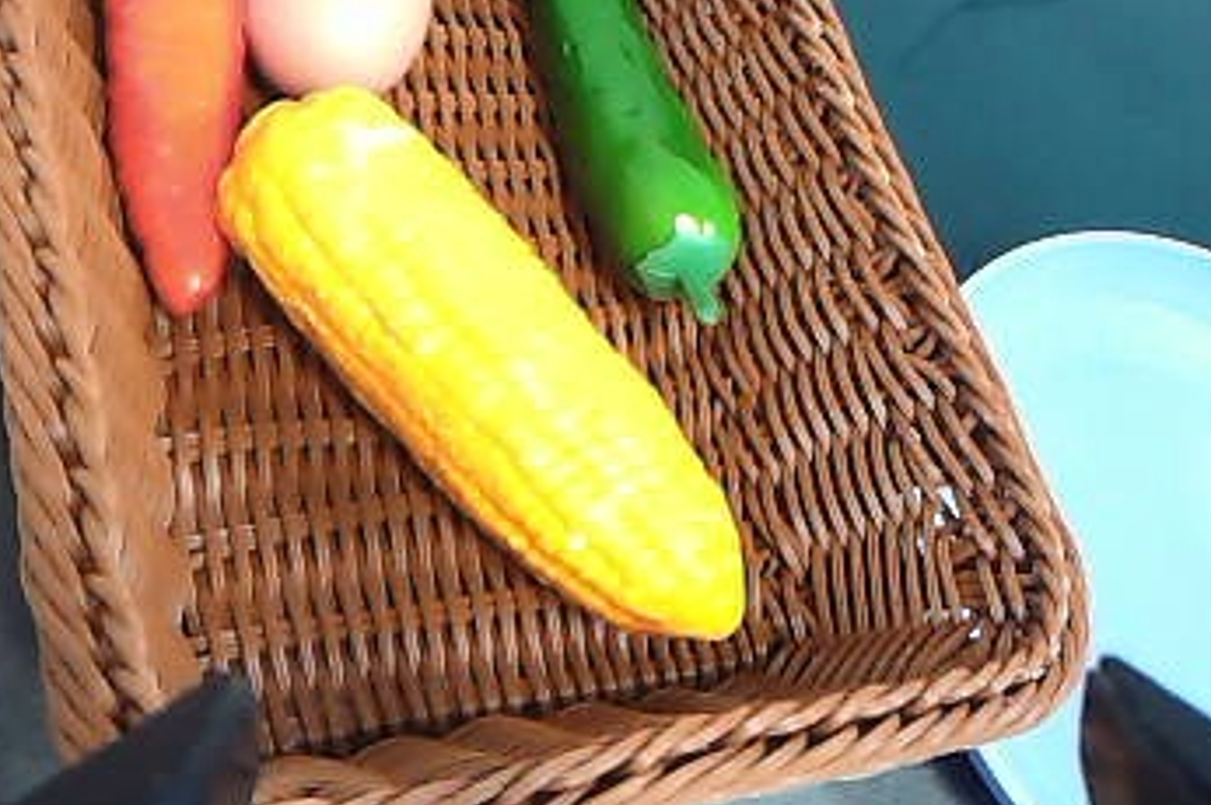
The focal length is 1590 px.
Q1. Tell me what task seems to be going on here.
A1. Picking toy-like food from a basket

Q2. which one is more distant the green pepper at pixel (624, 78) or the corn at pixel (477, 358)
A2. The green pepper.

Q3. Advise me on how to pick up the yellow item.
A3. Close the gripper across its narrow width near the middle, then lift it straight up clear of the basket's rim.

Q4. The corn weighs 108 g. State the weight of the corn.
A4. 108 g

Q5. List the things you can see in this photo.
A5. There is a woven basket holding a yellow corn cob, a green vegetable, an orange-red carrot-like item and a pale rounded object, with a light blue dish beside it and two dark gripper tips.

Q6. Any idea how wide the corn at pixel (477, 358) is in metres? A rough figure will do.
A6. Roughly 0.04 m.

